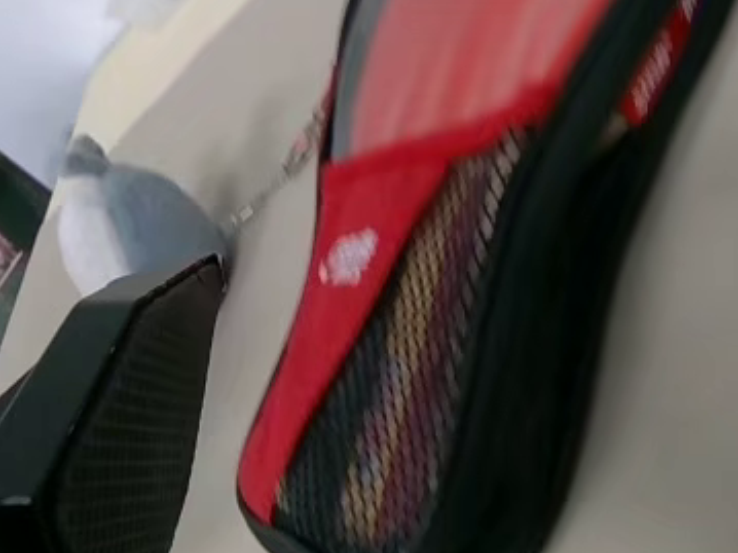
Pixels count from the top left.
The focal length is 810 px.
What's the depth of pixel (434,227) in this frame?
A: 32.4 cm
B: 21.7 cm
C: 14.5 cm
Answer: B: 21.7 cm
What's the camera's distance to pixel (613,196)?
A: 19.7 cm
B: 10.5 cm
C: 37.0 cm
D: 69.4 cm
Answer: A: 19.7 cm
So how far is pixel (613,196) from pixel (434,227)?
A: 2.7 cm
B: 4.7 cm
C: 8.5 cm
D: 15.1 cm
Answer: B: 4.7 cm
